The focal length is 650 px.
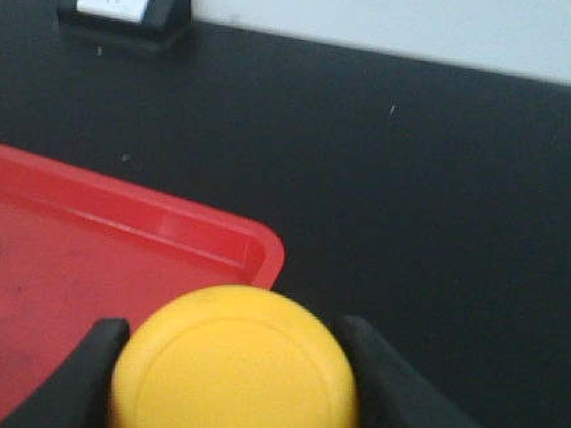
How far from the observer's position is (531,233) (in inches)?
22.72

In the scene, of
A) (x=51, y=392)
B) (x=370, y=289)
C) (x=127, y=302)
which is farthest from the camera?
(x=370, y=289)

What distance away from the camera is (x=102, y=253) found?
512mm

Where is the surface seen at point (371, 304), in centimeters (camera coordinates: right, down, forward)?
(6.4, 6.8, 50.0)

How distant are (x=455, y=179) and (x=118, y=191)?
0.310 m

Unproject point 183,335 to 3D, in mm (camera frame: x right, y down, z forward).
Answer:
(-16, 20, 104)

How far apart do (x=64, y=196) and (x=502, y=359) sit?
36.2 centimetres

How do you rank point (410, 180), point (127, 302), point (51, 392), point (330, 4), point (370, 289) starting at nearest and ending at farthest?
point (51, 392), point (127, 302), point (370, 289), point (410, 180), point (330, 4)

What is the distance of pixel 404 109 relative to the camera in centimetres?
71.1

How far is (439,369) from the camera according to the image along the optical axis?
463mm

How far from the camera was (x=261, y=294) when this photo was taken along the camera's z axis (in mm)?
111

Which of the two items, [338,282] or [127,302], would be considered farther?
[338,282]

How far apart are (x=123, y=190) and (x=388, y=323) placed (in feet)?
0.763

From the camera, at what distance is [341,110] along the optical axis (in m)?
0.702

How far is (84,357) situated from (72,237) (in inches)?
17.64

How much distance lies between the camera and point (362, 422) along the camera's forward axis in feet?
0.329

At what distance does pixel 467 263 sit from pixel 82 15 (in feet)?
1.764

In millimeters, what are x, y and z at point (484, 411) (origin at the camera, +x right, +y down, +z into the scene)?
(128, 128, 442)

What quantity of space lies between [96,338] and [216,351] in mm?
20

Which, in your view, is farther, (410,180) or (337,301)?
(410,180)

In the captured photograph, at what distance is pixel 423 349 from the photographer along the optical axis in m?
0.475

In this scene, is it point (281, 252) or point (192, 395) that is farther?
point (281, 252)

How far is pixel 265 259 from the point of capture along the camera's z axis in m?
0.481
